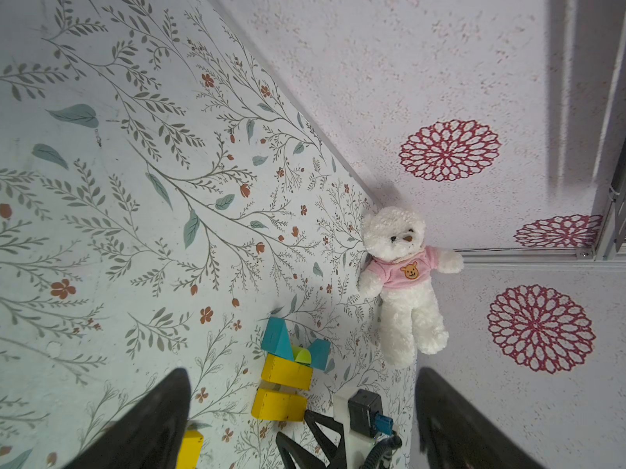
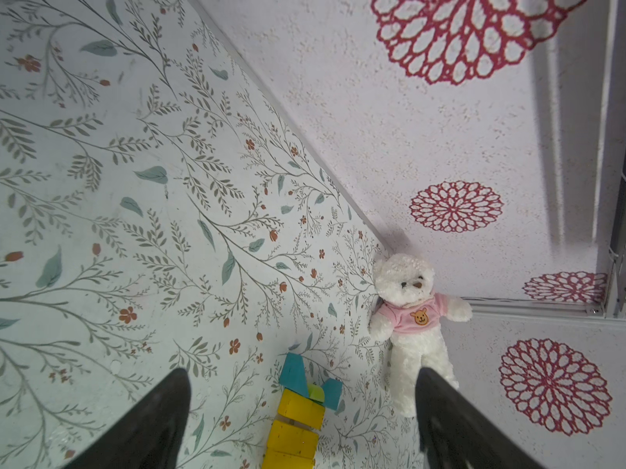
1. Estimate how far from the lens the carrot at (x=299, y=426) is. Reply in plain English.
About 0.386 meters from the camera.
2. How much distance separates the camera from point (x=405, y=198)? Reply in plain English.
Approximately 0.578 meters.
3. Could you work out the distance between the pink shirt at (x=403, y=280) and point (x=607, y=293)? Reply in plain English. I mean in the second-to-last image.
Just about 0.545 meters.
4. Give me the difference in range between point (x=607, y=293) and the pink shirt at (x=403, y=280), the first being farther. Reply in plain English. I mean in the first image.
Just about 0.105 meters.
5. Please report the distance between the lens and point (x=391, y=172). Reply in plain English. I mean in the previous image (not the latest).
Roughly 0.599 meters from the viewpoint.
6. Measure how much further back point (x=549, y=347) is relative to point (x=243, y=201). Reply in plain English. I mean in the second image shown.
By about 0.371 meters.
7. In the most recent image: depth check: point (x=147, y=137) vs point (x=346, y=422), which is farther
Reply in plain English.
I'd go with point (x=346, y=422).
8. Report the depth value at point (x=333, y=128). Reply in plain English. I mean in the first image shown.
It's about 0.519 meters away.
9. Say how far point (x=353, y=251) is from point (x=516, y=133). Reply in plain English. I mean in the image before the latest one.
Around 0.336 meters, point to point.
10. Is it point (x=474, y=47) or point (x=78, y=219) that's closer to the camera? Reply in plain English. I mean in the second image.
It's point (x=78, y=219).
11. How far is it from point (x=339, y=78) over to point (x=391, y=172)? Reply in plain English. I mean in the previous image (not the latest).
My estimate is 0.247 meters.
